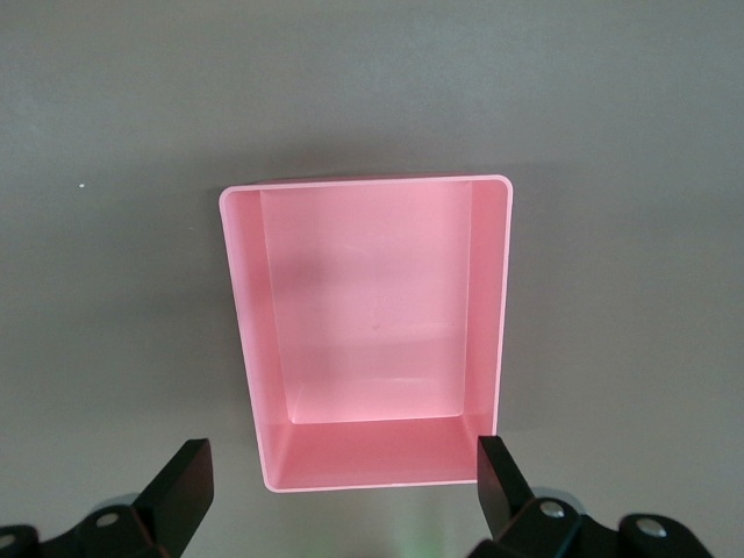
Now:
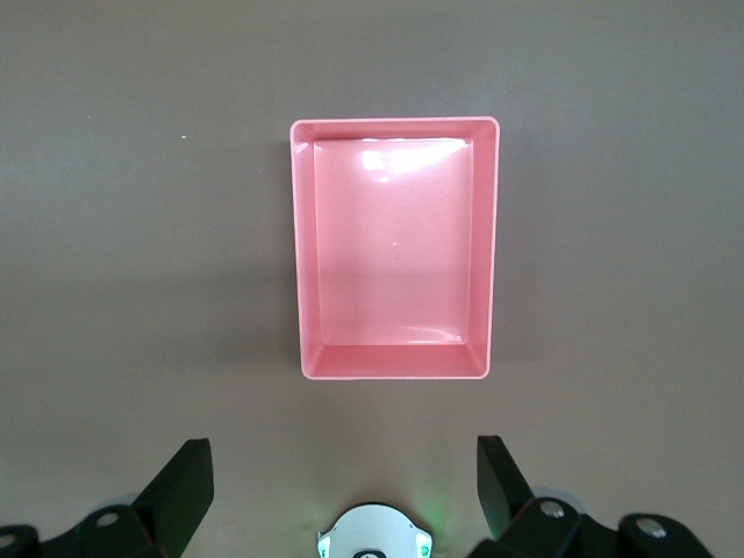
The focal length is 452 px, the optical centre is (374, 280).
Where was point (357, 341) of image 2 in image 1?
[331, 418]
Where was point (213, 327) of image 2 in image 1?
[154, 411]
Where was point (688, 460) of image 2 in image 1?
[701, 516]
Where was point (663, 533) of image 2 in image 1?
on the gripper
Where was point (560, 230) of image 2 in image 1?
[577, 288]
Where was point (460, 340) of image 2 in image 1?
[455, 411]
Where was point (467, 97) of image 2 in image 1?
[464, 126]
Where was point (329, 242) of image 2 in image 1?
[289, 311]
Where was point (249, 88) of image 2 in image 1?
[164, 120]
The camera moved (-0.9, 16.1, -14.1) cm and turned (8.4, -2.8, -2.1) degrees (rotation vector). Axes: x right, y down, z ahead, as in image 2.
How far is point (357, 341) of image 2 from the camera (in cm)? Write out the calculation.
Same point in image 1: (331, 418)
Lens distortion: small
With the camera's turn undone = (331, 418) rotated by (-8.4, 2.8, 2.1) degrees = (345, 492)
Parallax in y = 492 - 341 = 151 px
Pixels from centre = 492 - 280 = 212 px
Depth = (focal length * move down - pixels from centre * move ahead) / parallax = (452 * 16.1 - 212 * (-14.1)) / 151 = (7277.2 - (-2989.2)) / 151 = 10266.4 / 151 = 68.0 cm
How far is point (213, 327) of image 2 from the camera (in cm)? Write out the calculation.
Same point in image 1: (154, 411)
Lens distortion: small
With the camera's turn undone = (154, 411) rotated by (-8.4, 2.8, 2.1) degrees = (164, 474)
Parallax in y = 474 - 327 = 147 px
Pixels from centre = 474 - 280 = 194 px
Depth = (focal length * move down - pixels from centre * move ahead) / parallax = (452 * 16.1 - 194 * (-14.1)) / 147 = (7277.2 - (-2735.4)) / 147 = 10012.6 / 147 = 68.1 cm
